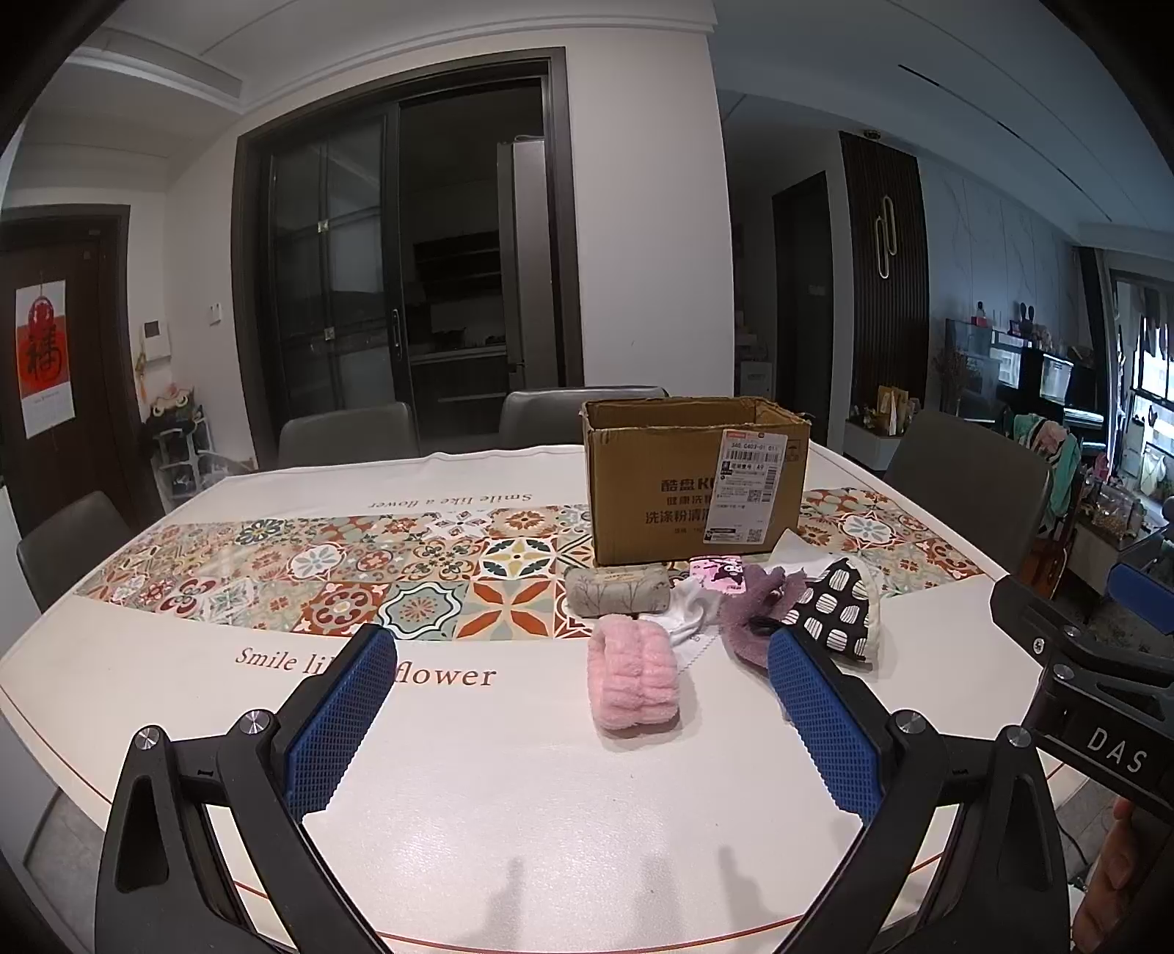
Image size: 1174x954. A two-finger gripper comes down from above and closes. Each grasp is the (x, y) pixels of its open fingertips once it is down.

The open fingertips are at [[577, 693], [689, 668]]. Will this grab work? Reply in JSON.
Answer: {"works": true}

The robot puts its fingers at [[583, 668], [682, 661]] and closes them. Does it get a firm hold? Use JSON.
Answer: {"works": true}

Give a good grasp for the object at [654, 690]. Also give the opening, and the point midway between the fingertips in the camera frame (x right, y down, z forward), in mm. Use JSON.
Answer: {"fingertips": [[579, 676], [686, 663]], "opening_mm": 76, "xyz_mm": [36, 119, 299]}

